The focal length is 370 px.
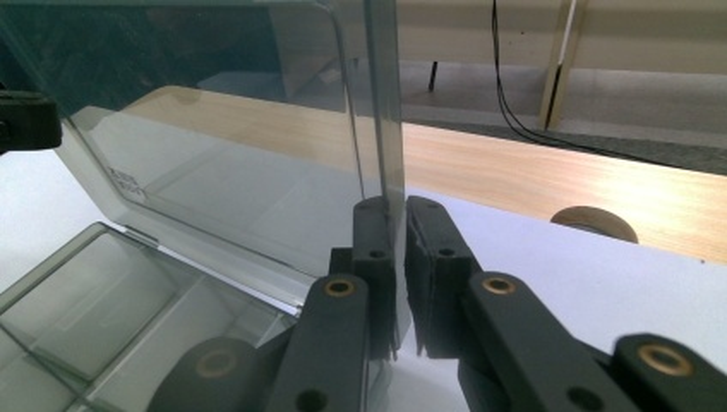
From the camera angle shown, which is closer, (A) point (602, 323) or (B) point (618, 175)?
(A) point (602, 323)

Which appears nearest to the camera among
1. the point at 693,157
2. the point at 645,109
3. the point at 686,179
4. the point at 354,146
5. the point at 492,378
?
the point at 492,378

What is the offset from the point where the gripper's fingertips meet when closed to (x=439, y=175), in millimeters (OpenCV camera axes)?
(54, -30, 190)

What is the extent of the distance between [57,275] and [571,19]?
133.8 centimetres

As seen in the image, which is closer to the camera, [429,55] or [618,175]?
[618,175]

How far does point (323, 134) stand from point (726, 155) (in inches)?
62.26

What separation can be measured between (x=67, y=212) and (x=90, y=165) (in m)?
0.117

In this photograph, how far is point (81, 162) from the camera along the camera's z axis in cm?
22.1

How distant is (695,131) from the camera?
1.271 meters

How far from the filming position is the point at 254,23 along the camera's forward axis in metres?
0.100

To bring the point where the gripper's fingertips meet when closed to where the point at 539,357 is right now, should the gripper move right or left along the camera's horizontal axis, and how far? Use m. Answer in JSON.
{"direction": "right", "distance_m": 0.016}

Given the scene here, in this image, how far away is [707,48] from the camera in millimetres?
1034

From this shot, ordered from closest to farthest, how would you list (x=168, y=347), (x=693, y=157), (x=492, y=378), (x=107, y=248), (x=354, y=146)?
(x=492, y=378)
(x=354, y=146)
(x=168, y=347)
(x=107, y=248)
(x=693, y=157)

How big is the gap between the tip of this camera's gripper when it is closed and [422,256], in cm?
3.1

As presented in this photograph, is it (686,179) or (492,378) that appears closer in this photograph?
(492,378)

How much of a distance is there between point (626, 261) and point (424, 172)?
6.02 inches

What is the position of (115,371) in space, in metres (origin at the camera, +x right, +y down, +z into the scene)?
(-0.101, 0.068, 0.151)

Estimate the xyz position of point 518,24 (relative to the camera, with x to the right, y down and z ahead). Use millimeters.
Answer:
(491, -568, 1168)

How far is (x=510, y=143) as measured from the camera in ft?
1.044

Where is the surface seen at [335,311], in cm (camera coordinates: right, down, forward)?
(-0.5, 1.8, 6.4)

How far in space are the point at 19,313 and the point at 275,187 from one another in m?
0.157

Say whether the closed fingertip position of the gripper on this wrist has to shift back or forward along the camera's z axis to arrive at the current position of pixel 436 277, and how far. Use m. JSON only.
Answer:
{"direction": "back", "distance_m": 0.035}

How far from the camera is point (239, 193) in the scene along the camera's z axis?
178 millimetres

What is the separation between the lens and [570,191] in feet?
0.882

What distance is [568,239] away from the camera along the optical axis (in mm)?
213

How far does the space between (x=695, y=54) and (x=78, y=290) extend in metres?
1.471

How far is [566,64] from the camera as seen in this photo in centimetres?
119.7
